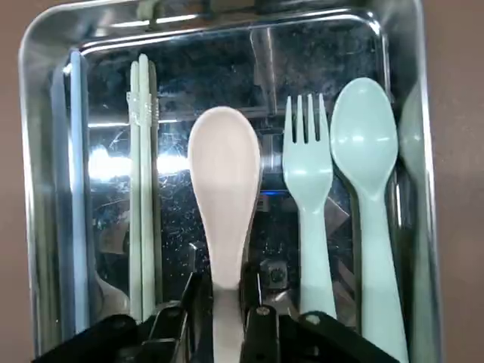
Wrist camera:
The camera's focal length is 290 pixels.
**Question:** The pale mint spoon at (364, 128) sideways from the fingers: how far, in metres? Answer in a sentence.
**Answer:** Seen from the wrist camera, the pale mint spoon at (364, 128) is offset from the fingertips by 0.068 metres right.

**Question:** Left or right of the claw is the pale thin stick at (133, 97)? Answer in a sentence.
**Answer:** To line up with the pale thin stick at (133, 97), the gripper must shift left.

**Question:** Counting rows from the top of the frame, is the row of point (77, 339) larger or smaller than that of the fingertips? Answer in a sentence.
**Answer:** The row number is larger for point (77, 339).

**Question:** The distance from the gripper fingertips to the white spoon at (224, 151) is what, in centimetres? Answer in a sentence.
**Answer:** From the end effector fingertips to the white spoon at (224, 151) it is 7.1 centimetres.

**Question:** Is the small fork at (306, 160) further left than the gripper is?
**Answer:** no

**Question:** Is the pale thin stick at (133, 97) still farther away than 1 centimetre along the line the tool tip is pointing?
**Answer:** yes

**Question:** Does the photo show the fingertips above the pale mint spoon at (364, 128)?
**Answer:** No.

